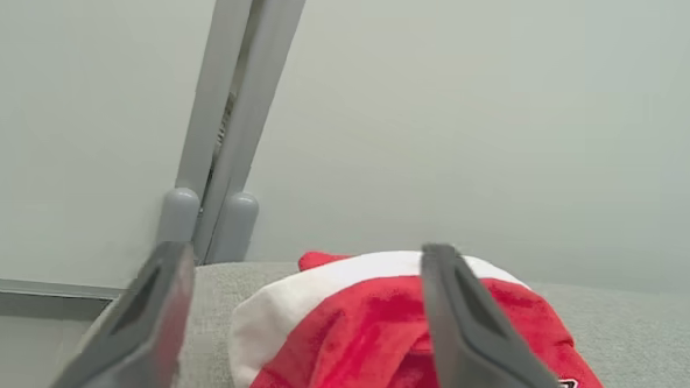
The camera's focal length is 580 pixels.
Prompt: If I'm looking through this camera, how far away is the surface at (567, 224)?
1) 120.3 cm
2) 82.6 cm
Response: 2) 82.6 cm

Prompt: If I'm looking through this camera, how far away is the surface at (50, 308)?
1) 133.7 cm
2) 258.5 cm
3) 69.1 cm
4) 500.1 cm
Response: 3) 69.1 cm

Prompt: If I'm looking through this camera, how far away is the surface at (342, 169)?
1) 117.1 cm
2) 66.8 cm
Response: 2) 66.8 cm

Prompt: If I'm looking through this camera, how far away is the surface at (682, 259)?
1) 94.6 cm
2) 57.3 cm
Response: 1) 94.6 cm

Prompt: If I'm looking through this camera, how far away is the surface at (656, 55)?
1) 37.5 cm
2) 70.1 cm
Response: 2) 70.1 cm

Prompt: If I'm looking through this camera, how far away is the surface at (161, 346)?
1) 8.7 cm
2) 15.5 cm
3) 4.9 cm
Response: 1) 8.7 cm

